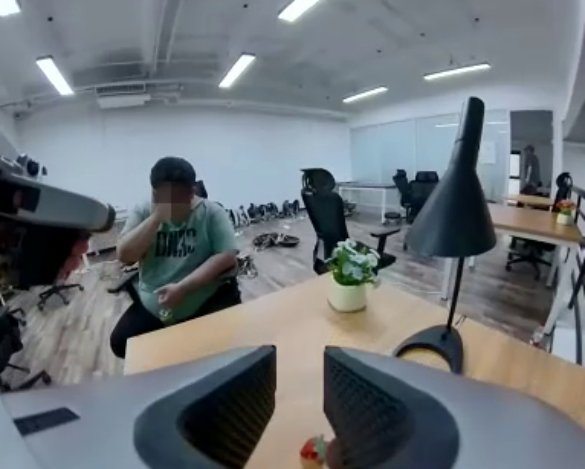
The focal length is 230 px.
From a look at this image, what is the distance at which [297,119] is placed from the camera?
577.9 cm

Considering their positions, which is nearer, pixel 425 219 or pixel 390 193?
pixel 425 219

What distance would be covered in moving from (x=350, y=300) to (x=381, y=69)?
6069 mm

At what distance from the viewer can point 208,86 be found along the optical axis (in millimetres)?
4357

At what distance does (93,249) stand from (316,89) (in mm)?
6422

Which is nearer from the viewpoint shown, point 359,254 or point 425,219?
point 425,219

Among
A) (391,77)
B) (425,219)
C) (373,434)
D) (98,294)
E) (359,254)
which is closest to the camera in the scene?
(373,434)

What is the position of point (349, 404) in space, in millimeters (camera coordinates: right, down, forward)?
(23, 72, 82)

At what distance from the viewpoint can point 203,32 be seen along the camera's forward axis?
293.9cm

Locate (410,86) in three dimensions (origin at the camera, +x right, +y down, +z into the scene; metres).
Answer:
(2.735, -3.512, 4.497)

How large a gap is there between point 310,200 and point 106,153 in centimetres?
490.4

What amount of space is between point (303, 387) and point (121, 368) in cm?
168.6

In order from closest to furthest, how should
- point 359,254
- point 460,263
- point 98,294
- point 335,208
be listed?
point 460,263 → point 359,254 → point 335,208 → point 98,294

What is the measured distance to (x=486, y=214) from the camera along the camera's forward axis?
0.272 meters

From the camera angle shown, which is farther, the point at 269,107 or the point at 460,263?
the point at 269,107

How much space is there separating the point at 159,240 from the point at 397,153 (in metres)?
5.643

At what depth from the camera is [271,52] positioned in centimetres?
389.4

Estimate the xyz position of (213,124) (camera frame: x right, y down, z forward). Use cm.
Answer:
(-185.1, -254.8, 491.8)

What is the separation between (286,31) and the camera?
3195mm

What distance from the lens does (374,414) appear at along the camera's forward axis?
0.067m

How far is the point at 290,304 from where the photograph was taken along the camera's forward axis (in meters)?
0.674

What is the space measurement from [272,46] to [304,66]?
1.151m

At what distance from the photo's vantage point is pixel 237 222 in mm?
5289
